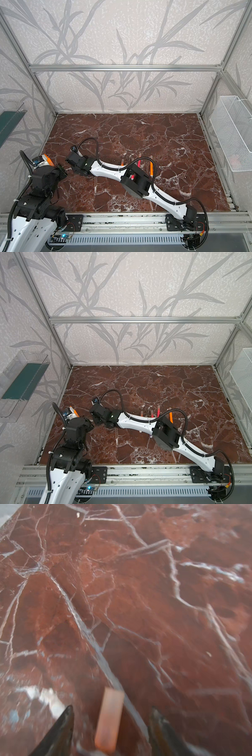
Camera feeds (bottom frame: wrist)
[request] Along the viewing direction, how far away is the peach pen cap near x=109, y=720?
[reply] 4.1 inches
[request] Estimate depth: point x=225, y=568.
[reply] 5.9 inches
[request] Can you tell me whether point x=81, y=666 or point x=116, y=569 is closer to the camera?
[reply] point x=81, y=666
